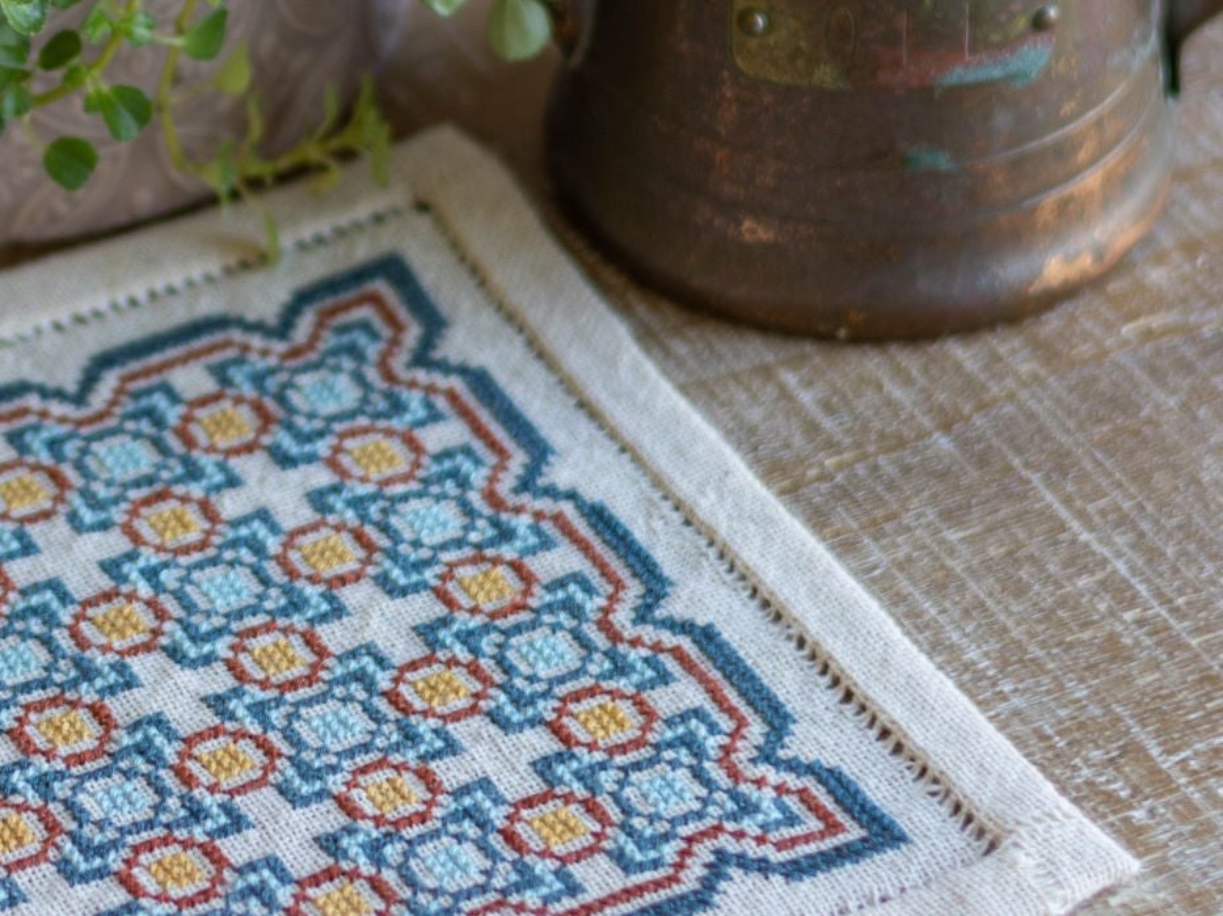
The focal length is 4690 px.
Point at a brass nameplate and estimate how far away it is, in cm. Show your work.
Pixel: (897, 26)
Opposite edges: (733, 29), (1058, 24)
Size in pixels = sqrt((1058 - 733)^2 + (29 - 24)^2) = 325 px
Physical size ≈ 5.1 cm
Depth = focal length * physical size / size in pixels = 4690 * 5.1 / 325 = 73.6 cm
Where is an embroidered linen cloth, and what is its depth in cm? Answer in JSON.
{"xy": [177, 738], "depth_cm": 70.9}
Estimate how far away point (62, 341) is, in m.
0.777
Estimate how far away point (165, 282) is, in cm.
78.7
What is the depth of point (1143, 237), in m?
0.790
